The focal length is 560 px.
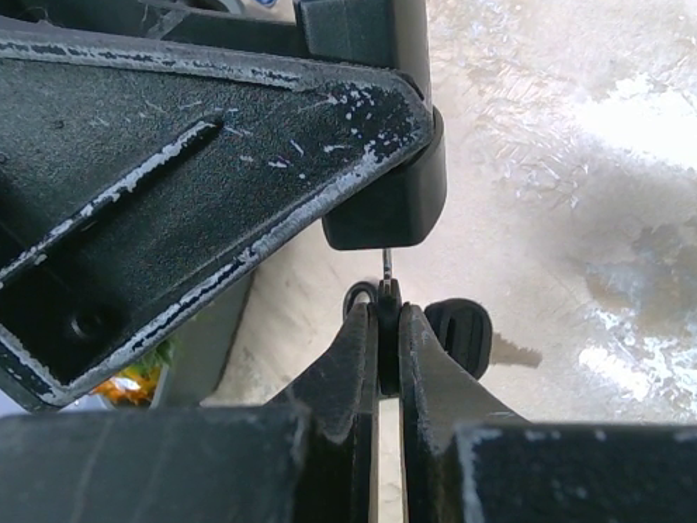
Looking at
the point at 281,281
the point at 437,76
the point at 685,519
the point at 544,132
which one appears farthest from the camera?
the point at 281,281

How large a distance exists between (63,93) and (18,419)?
72 millimetres

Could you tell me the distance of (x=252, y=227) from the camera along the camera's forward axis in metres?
0.101

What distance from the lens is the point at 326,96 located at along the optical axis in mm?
90

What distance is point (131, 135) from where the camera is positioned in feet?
0.310

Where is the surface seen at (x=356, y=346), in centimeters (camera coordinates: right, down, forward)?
(0.2, 1.6, 10.8)

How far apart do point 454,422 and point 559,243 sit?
7.95 inches

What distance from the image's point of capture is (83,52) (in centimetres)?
8.7

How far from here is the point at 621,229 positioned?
0.231 metres

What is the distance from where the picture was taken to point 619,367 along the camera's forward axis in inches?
9.05

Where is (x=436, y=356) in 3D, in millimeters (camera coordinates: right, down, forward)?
(16, 18, 102)

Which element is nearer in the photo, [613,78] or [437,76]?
[613,78]

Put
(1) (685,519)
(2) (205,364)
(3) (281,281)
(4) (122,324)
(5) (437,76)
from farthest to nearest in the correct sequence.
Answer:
(2) (205,364) > (3) (281,281) > (5) (437,76) > (4) (122,324) > (1) (685,519)

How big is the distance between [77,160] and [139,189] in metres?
0.011

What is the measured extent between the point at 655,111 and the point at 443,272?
132mm

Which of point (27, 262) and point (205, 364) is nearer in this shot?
point (27, 262)

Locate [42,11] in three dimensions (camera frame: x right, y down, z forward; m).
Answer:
(-0.082, -0.067, 0.153)

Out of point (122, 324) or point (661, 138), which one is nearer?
point (122, 324)

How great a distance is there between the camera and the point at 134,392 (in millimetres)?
445

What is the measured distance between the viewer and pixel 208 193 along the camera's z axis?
0.098 m

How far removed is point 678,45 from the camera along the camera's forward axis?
21.5 cm

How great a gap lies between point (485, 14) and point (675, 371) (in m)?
0.201

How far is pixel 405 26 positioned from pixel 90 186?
2.39 inches
